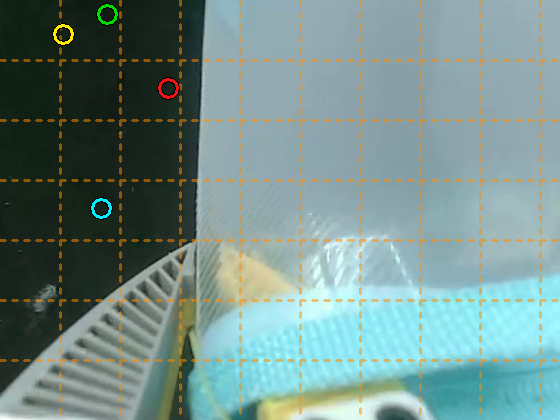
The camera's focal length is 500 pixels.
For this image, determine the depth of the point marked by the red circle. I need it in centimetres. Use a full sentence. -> Looking through the camera, the point marked by the red circle is about 22.1cm away.
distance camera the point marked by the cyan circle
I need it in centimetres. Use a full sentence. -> The point marked by the cyan circle is at a depth of 21.2cm.
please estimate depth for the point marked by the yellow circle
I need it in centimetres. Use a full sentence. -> The z-distance from the camera to the point marked by the yellow circle is 21.7cm.
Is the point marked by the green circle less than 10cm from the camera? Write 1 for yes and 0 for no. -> 0
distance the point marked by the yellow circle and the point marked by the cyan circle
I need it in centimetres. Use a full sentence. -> Taking depth into account, the point marked by the yellow circle and the point marked by the cyan circle are 8.0cm apart.
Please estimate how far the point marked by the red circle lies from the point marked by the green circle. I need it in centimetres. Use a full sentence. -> Taking depth into account, the point marked by the red circle and the point marked by the green circle are 4.4cm apart.
